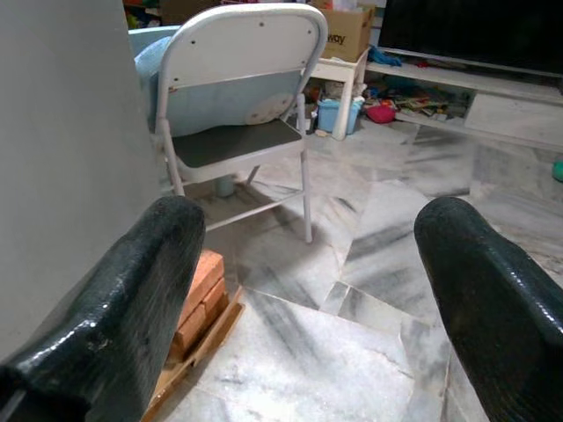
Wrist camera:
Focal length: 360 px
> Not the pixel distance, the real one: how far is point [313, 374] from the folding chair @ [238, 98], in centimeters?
about 67.3 centimeters
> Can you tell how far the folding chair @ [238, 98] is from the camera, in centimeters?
about 84.7 centimeters
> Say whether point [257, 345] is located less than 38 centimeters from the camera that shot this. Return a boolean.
false
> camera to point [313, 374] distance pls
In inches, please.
about 32.2 inches
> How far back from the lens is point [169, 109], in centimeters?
about 76.1 centimeters
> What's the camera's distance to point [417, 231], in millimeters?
about 103 millimeters
